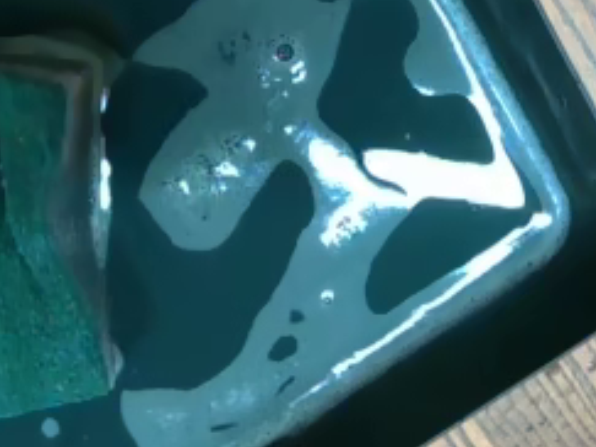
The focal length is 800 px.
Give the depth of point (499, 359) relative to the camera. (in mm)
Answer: Around 238mm
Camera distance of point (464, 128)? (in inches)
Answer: Around 9.4in
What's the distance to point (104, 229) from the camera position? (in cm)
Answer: Around 23.3cm
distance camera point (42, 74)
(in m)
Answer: Around 0.194m
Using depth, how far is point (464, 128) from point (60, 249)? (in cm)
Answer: Around 12.1cm
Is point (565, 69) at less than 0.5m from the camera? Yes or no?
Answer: Yes
